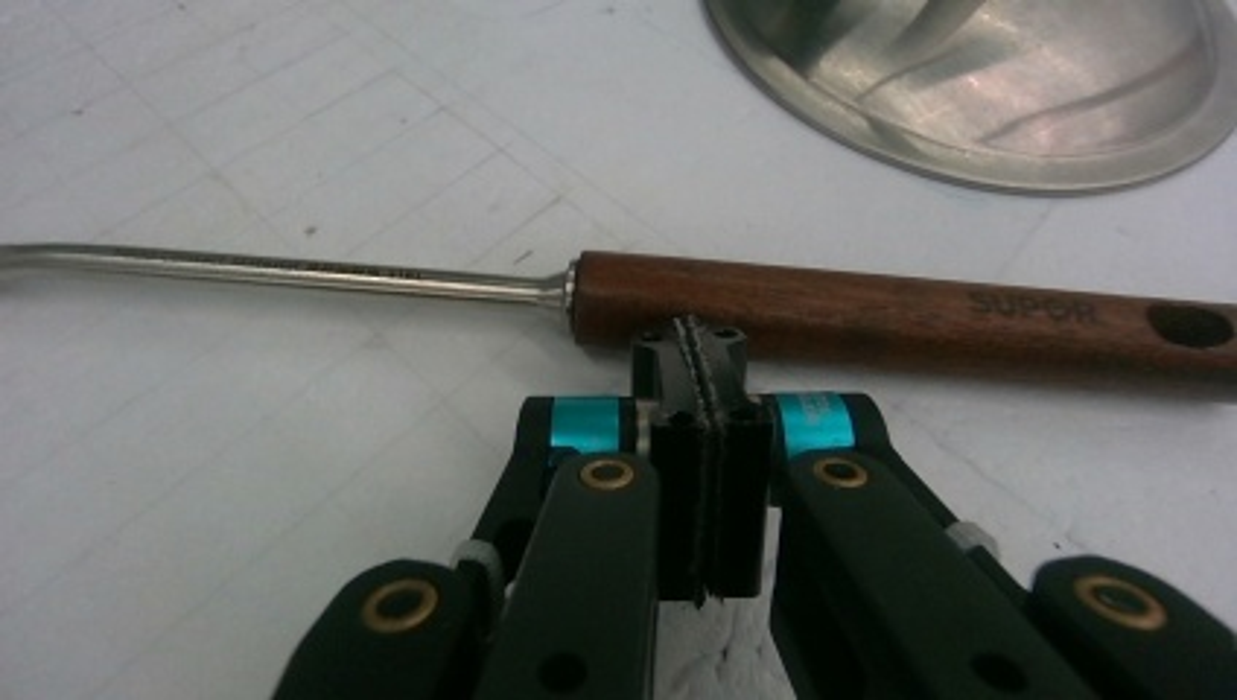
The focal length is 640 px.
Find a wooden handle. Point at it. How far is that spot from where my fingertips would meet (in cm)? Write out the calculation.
Where the fingertips would meet: at (668, 386), depth ≈ 11.2 cm
Wooden handle: at (812, 313), depth ≈ 11.0 cm
Forward = object depth - fingertip depth = 11.0 - 11.2 = -0.2 cm
Right of the fingertips ≈ 2.5 cm
Down from the fingertips ≈ -1.3 cm
Distance = √(forward² + right² + down²) = √((-0.2)² + 2.5² + (-1.3)²) = 2.8 cm
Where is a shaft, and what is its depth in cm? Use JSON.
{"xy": [33, 255], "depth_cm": 12.0}
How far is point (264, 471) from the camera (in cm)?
10.3
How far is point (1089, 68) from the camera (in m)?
0.146
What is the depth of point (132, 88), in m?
0.146
